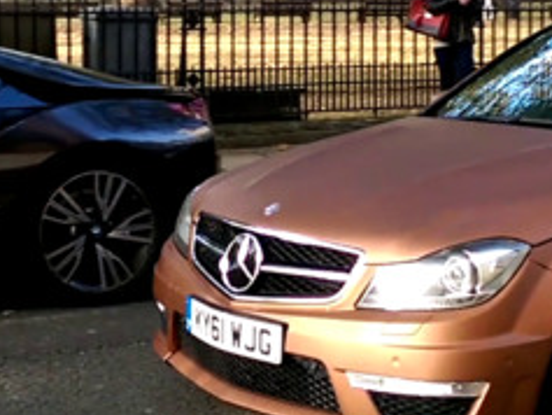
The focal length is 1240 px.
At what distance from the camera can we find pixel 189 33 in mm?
12610

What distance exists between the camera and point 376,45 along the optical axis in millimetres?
13869

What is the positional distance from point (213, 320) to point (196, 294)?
0.51ft

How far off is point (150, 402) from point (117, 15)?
707cm

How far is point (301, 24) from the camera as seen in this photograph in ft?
42.8

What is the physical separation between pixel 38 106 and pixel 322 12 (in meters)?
6.87

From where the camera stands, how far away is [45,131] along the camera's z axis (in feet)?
20.8

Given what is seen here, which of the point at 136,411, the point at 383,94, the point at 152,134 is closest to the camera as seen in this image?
the point at 136,411

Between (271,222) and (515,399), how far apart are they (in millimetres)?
975

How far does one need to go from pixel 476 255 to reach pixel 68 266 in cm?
322

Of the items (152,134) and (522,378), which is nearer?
(522,378)

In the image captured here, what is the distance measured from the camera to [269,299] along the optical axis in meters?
4.07

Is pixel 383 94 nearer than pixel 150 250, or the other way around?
pixel 150 250

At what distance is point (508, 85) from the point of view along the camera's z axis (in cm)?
539

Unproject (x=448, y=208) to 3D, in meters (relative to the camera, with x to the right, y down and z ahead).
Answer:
(0.55, 0.00, 4.00)

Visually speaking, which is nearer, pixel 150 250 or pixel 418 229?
pixel 418 229

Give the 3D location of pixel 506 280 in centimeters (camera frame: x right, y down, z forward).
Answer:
(70, 22, 379)

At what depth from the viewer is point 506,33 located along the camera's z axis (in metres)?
15.5

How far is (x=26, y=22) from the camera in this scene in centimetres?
1155

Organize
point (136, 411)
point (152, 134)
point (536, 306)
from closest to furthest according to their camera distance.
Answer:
point (536, 306) < point (136, 411) < point (152, 134)

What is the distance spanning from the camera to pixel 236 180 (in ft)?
15.4

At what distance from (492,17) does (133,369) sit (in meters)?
9.91

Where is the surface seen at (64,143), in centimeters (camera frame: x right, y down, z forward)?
(-109, -33, 637)
